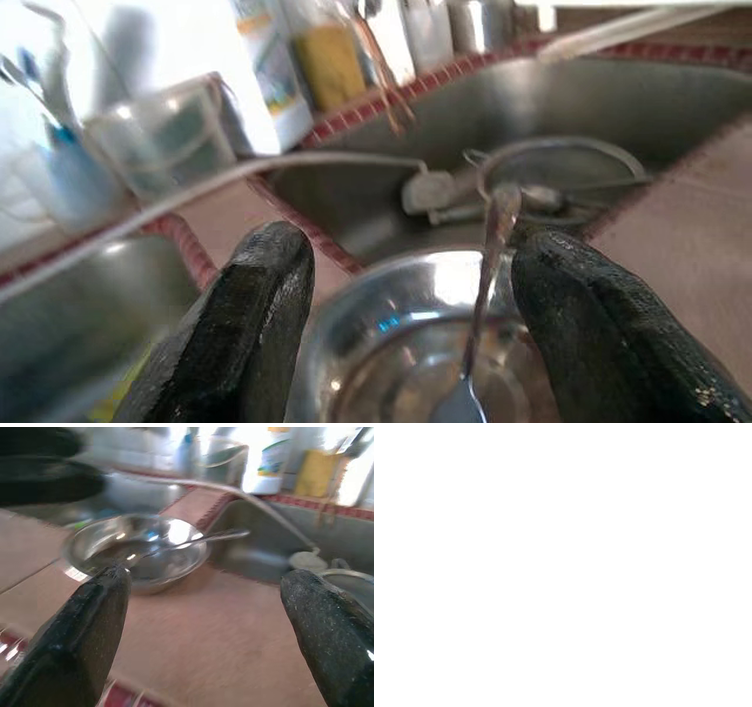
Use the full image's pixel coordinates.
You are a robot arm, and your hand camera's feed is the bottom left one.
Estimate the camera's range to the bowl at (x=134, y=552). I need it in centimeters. It's 27.2cm away.
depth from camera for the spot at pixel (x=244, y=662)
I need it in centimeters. Estimated at 16.6cm.
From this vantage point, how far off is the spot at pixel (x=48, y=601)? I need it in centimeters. About 20.3cm.
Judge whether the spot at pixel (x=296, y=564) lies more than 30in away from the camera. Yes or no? no
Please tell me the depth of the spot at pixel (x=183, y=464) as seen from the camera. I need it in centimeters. About 56.6cm from the camera.
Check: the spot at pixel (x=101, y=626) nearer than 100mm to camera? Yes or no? yes
